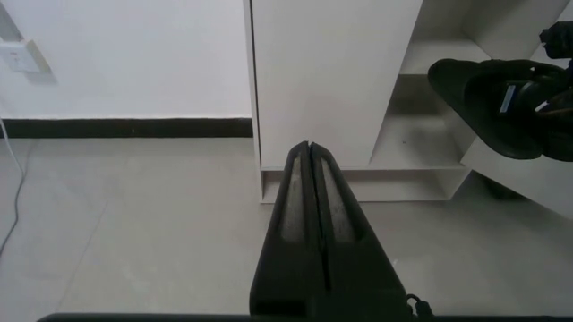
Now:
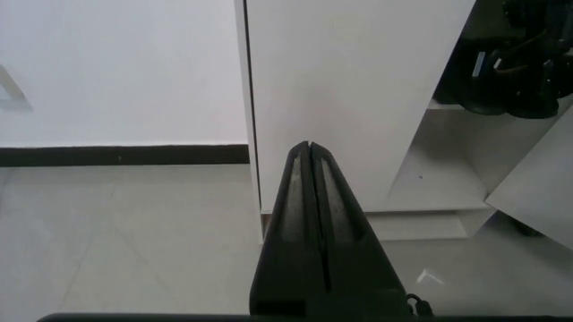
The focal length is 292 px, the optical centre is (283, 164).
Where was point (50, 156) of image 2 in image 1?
[70, 128]
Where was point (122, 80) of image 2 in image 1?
[139, 56]
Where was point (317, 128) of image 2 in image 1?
[310, 84]
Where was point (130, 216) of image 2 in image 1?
[143, 179]
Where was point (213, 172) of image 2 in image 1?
[218, 143]
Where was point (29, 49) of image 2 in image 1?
[59, 26]
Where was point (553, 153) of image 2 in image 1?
hidden
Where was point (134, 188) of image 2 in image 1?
[147, 156]
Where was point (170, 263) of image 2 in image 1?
[181, 218]
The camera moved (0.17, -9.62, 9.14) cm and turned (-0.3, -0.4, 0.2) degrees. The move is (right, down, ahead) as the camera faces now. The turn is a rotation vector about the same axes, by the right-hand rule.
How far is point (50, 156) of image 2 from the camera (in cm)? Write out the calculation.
Match in image 1: (70, 128)
Lens distortion: small
With the camera's turn undone = (70, 128) rotated by (0.3, 0.4, -0.2) degrees = (73, 127)
Shift in y = 127 - 156 = -29 px
Pixels from centre = 127 - 164 = -37 px
Depth = (focal length * move down - pixels from centre * move ahead) / shift = (292 * (-9.62) - (-37) * 9.14) / (-29) = (-2809.04 - (-338.18)) / (-29) = -2470.86 / (-29) = 85.2 cm
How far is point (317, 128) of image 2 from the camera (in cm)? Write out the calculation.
Match in image 1: (310, 84)
Lens distortion: small
With the camera's turn undone = (310, 84) rotated by (0.3, 0.4, -0.2) degrees = (312, 82)
Shift in y = 82 - 128 = -46 px
Pixels from centre = 82 - 164 = -82 px
Depth = (focal length * move down - pixels from centre * move ahead) / shift = (292 * (-9.62) - (-82) * 9.14) / (-46) = (-2809.04 - (-749.48)) / (-46) = -2059.56 / (-46) = 44.8 cm
